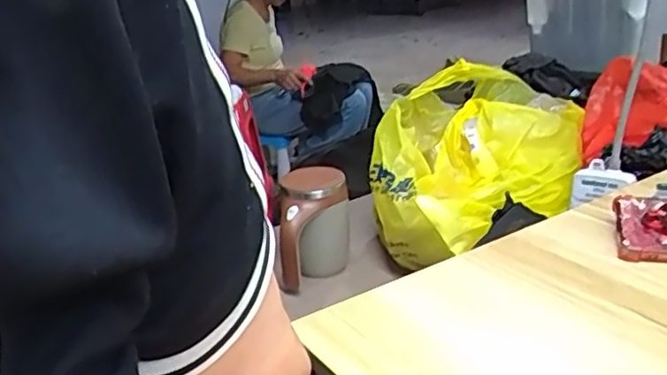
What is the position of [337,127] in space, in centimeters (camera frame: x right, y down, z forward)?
(1.5, -22.9, 247.6)

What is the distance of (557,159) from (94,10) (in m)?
0.793

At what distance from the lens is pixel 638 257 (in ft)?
1.618

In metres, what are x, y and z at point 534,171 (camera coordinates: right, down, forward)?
(0.260, -0.021, 0.834)

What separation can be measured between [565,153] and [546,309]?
45.9 cm

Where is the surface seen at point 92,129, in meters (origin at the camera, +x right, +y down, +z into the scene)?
(-0.061, -0.015, 0.163)

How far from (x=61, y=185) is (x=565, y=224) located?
0.503m

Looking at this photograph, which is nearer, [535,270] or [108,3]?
[108,3]

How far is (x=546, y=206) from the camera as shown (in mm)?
830

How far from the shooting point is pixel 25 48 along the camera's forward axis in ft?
0.518

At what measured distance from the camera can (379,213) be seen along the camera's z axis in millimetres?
859

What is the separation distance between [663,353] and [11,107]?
40.3cm

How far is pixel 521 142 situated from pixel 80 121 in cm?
77.2

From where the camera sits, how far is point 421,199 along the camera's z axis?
30.61 inches

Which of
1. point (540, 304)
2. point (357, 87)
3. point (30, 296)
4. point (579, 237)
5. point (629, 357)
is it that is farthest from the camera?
point (357, 87)

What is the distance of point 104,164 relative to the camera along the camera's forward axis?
16.3cm

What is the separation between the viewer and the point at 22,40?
0.516 feet

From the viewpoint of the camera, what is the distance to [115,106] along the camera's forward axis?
6.48 inches

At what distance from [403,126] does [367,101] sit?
1.592 metres

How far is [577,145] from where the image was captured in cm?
90.4

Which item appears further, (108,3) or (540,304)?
(540,304)

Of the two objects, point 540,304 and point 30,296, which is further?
point 540,304

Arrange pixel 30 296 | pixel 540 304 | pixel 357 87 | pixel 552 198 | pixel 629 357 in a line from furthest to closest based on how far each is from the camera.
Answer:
pixel 357 87 > pixel 552 198 > pixel 540 304 > pixel 629 357 > pixel 30 296
